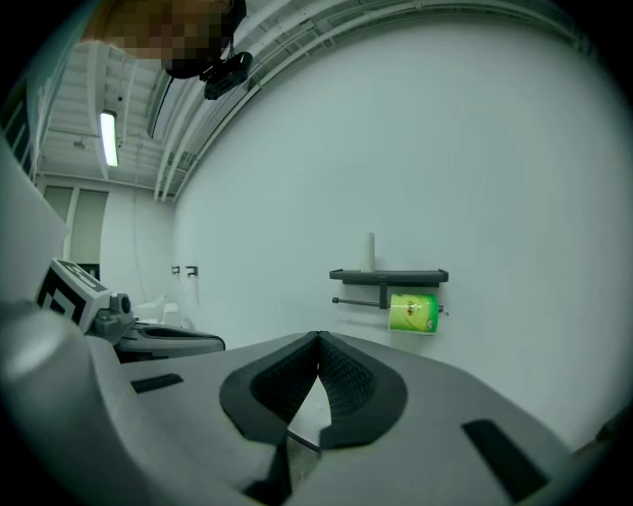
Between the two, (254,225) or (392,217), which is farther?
(254,225)

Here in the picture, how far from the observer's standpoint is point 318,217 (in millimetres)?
551

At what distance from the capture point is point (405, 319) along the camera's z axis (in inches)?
11.16

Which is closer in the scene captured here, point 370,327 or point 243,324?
point 370,327

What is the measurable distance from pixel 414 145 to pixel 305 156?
0.43m

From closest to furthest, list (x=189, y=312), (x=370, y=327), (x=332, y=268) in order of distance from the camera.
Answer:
(x=370, y=327) → (x=332, y=268) → (x=189, y=312)

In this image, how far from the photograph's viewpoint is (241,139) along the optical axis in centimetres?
99.6

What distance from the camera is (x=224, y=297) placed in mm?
969

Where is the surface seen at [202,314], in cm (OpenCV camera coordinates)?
(-114.9, 61.4, 129.3)

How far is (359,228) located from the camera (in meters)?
0.46

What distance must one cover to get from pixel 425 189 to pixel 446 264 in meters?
0.21

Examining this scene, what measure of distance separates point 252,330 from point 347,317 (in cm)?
59.0

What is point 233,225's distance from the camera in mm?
914

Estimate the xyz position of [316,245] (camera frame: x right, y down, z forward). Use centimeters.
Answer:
(0.0, -2.6, 55.2)

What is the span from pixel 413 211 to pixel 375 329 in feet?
1.19

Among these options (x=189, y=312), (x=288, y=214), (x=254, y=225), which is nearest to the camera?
(x=288, y=214)

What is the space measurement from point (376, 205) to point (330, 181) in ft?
0.64

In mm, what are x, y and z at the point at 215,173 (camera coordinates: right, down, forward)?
(-965, -755, 1226)

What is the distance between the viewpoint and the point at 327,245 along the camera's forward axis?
0.53 meters

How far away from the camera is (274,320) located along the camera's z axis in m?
0.67

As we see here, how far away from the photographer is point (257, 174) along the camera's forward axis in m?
0.80

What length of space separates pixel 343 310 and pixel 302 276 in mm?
199
